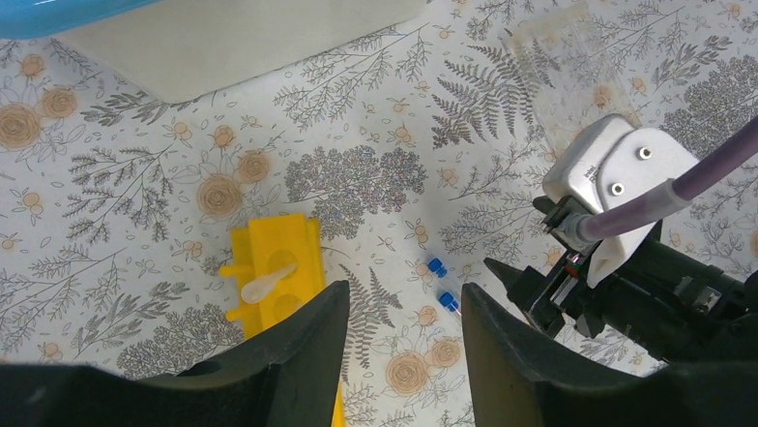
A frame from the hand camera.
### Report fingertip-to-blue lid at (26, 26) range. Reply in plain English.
Distance from the claw tips to the blue lid at (26, 26) is estimated at 0.226 metres.

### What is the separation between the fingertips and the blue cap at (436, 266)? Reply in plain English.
Measured at the fingertips, my distance to the blue cap at (436, 266) is 0.239 metres.

